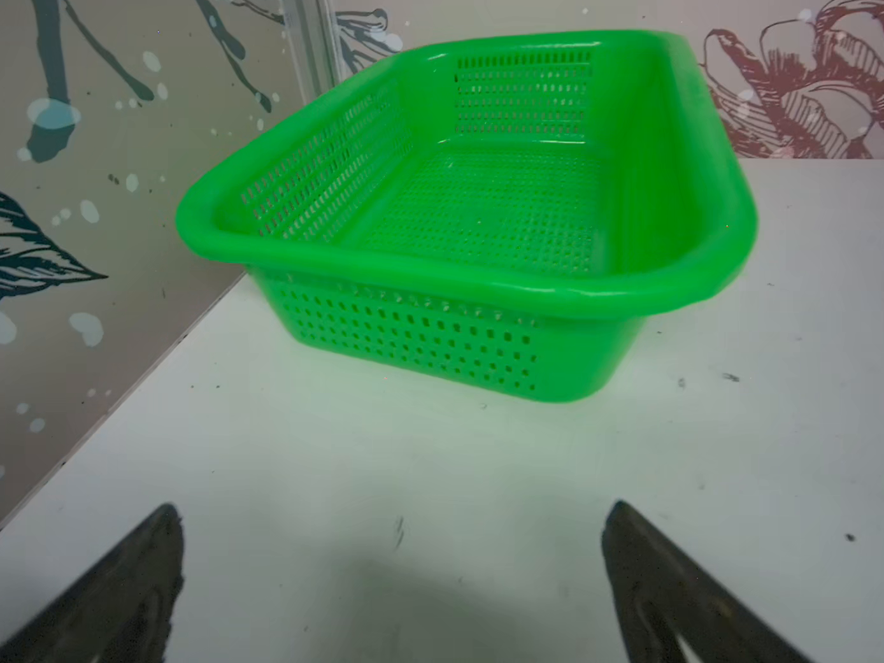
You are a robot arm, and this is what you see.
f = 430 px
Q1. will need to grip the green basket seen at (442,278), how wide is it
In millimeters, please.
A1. 276

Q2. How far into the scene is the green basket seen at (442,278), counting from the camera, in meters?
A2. 0.150

